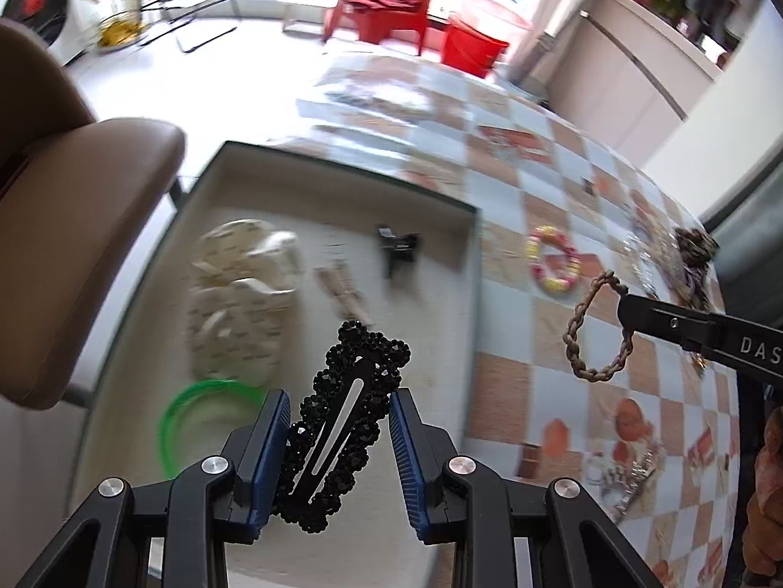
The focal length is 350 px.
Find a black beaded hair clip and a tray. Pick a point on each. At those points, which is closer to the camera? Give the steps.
Black beaded hair clip: at (368, 357), depth ~ 12.7 cm
Tray: at (365, 571), depth ~ 17.3 cm
Depths: 12.7 < 17.3
Closer to the camera: black beaded hair clip
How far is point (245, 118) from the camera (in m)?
1.12
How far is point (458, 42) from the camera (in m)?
1.22
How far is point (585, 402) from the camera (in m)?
0.24
